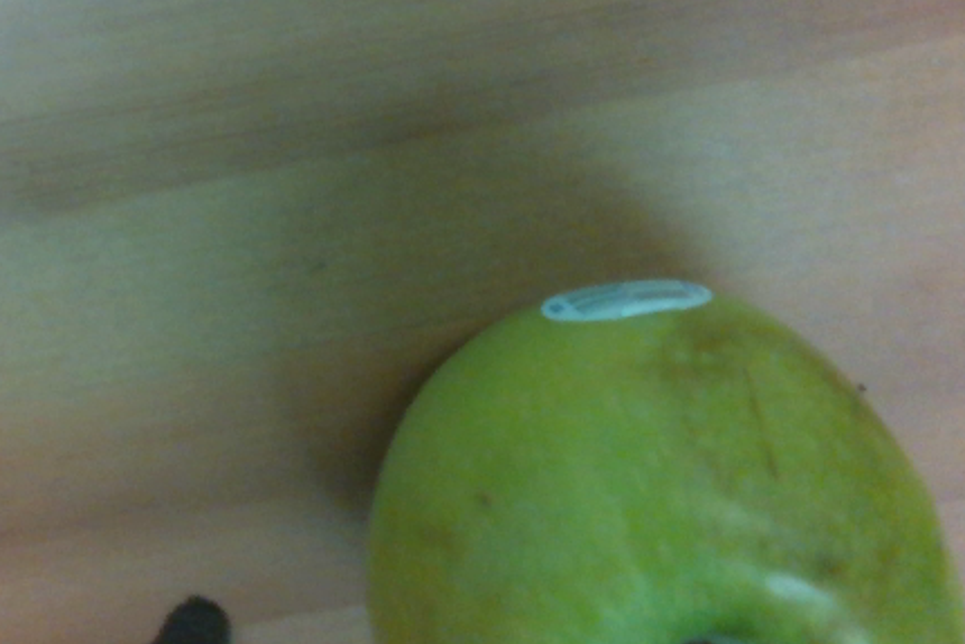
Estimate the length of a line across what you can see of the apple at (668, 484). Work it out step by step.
True span ≈ 5.9 cm
Edges: (378, 484), (923, 484)
Span in pixels = 923 − 378 = 545 px
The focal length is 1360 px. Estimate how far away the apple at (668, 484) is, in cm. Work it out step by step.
Distance = focal length × true span ÷ span in pixels = 1360 × 5.9 ÷ 545 = 14.7 cm
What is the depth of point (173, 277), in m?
0.183
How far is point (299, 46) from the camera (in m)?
0.177
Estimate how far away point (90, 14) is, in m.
0.175
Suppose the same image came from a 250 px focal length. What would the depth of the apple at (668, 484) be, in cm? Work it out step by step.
Distance = focal length × true span ÷ span in pixels = 250 × 5.9 ÷ 545 = 2.7 cm
